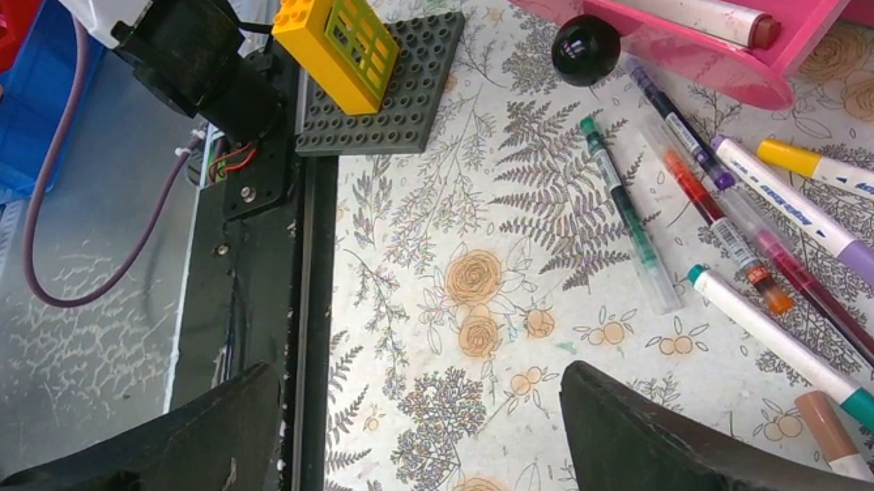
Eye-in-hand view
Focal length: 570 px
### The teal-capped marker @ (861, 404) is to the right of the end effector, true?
yes

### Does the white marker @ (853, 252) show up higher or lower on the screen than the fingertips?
In the photo, the white marker @ (853, 252) appears higher than the fingertips.

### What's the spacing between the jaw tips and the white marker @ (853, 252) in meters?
The gap is 0.24 meters.

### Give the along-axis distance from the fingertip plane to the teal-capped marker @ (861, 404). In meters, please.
0.04 meters ahead.

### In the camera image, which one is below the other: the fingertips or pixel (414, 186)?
In the camera image, the fingertips are below pixel (414, 186).

